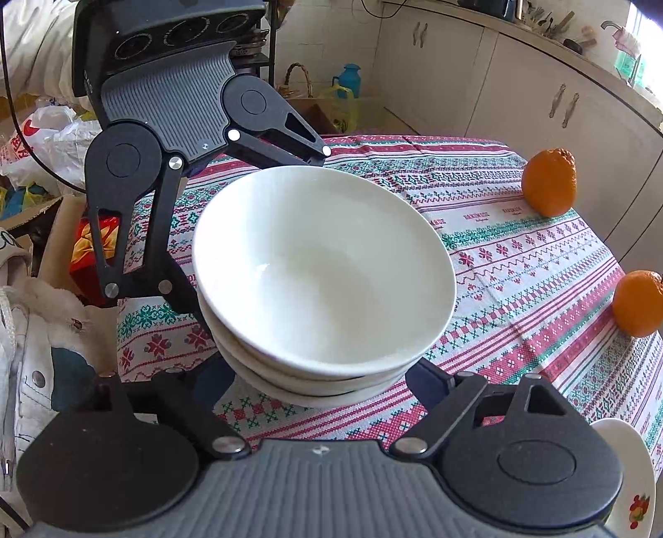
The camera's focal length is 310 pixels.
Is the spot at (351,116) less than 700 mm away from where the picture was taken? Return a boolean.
false
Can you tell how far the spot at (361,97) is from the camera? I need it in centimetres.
About 156.8 cm.
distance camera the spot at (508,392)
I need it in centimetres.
Its depth is about 7.9 cm.
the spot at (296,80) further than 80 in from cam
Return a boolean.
false
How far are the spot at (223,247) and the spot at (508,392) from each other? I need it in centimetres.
Straight line: 11.9 cm.
